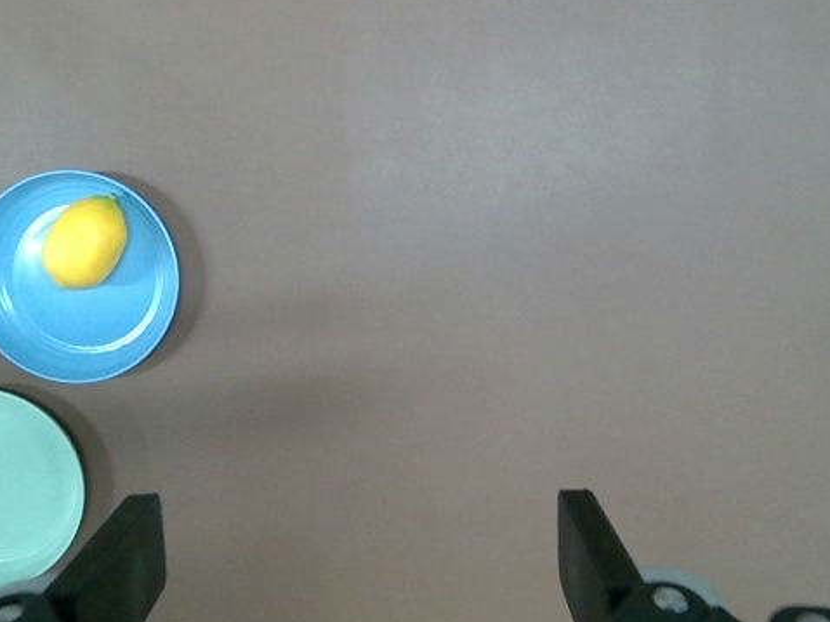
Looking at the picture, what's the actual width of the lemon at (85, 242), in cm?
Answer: 8.1 cm
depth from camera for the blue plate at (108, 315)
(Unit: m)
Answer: 0.636 m
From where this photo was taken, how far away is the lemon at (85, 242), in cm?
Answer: 57.4 cm
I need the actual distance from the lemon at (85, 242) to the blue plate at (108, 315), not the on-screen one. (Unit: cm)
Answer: 9.2 cm
